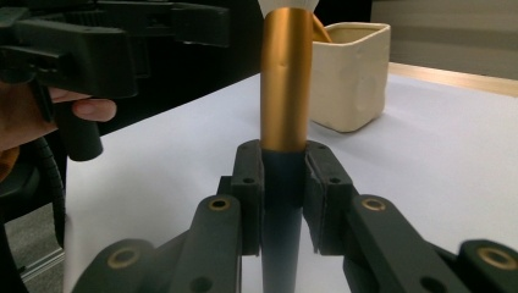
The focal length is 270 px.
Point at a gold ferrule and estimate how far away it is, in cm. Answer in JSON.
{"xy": [288, 22], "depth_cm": 7.4}
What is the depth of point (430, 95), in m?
0.356
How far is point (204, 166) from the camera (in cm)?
32.2
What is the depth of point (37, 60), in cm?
9.5
